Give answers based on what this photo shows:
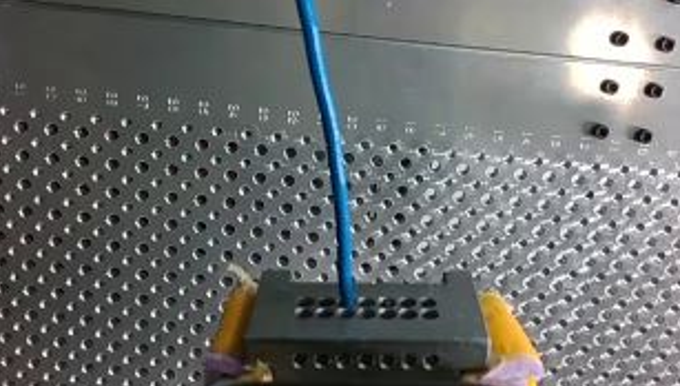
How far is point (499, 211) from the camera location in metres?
0.47

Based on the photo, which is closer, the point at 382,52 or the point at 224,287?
the point at 382,52

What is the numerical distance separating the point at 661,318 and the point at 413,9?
29.1cm

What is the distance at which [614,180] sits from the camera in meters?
0.46

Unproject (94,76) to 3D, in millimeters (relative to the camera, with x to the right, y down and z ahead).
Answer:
(-161, -76, 445)

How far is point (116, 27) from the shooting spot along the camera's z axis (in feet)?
1.43

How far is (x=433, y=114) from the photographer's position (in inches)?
17.61

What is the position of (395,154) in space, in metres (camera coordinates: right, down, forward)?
(0.038, -0.027, 0.455)

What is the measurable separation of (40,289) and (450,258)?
297 mm

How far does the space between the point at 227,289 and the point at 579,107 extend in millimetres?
277

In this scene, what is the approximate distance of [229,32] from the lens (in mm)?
435

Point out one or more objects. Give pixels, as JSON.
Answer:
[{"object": "dark grey connector", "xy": [368, 340]}, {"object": "blue cable", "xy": [324, 114]}]

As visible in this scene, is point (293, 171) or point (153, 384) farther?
point (153, 384)

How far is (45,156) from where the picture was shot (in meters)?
0.46

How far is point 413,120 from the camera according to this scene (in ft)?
1.47

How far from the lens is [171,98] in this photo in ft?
1.47

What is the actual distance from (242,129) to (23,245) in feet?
0.59

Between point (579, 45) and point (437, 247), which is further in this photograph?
point (437, 247)
